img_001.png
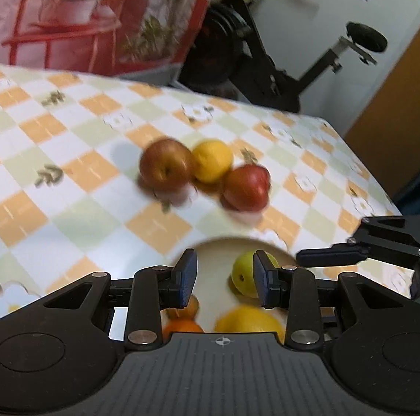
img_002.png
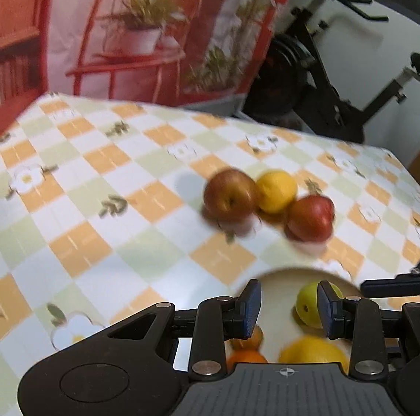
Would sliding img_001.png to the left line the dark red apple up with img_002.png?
no

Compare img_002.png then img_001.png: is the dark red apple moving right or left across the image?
left

